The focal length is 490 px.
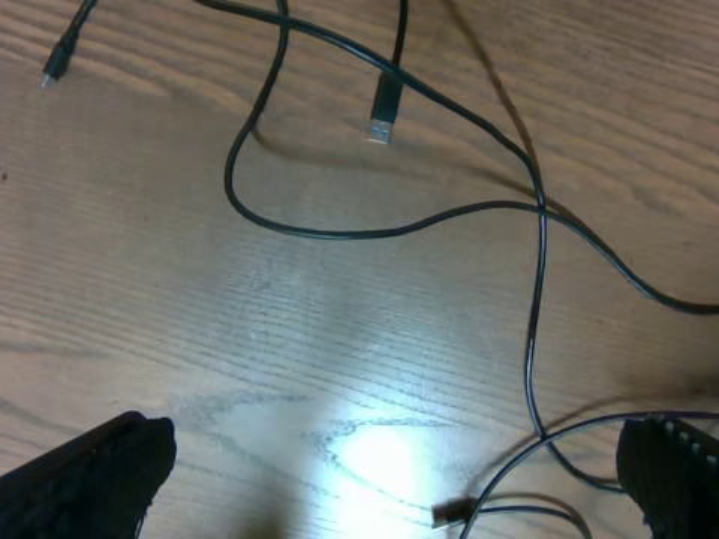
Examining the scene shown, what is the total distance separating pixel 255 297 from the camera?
337 mm

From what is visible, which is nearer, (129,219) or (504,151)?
(504,151)

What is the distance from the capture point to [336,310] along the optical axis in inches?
13.21

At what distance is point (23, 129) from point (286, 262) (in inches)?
7.26

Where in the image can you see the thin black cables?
(534, 306)

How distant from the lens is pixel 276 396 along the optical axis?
1.159 ft

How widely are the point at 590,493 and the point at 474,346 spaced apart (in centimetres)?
15.2

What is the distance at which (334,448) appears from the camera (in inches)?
14.16

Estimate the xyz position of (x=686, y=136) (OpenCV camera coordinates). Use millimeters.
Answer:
(209, -85, 293)

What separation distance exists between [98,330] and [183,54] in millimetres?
194

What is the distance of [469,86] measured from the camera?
0.30 m

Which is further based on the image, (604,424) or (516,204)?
(604,424)

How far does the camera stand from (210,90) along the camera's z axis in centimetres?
30.9

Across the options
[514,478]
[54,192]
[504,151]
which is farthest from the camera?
[514,478]

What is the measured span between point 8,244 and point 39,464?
12.96 inches

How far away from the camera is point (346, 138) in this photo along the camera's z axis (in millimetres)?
309

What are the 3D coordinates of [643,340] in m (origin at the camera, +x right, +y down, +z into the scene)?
(0.199, 0.050, 0.324)

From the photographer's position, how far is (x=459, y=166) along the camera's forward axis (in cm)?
30.8
